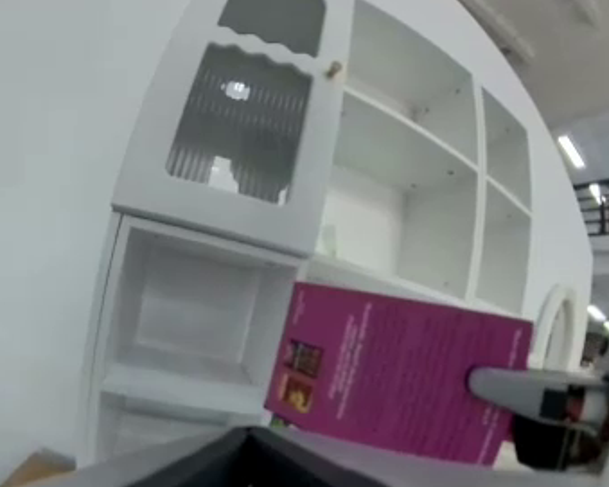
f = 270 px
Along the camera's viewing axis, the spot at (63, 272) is 43 centimeters out.
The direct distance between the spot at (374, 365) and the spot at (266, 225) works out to 23 centimeters.
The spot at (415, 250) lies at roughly 75 centimeters from the camera.
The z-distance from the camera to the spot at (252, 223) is 37 centimeters.
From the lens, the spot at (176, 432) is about 50 centimeters away.
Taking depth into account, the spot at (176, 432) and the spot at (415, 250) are 78 centimeters apart.
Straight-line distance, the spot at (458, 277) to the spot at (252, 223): 49 centimeters.
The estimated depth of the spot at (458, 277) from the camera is 61 centimeters.
